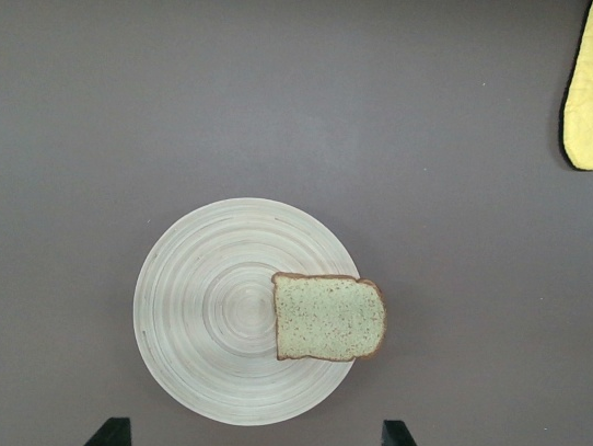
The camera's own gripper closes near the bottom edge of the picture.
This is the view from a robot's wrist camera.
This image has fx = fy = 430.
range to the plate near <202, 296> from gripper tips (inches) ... 16.3
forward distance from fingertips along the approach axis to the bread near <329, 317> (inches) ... 14.5
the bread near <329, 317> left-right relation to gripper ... right
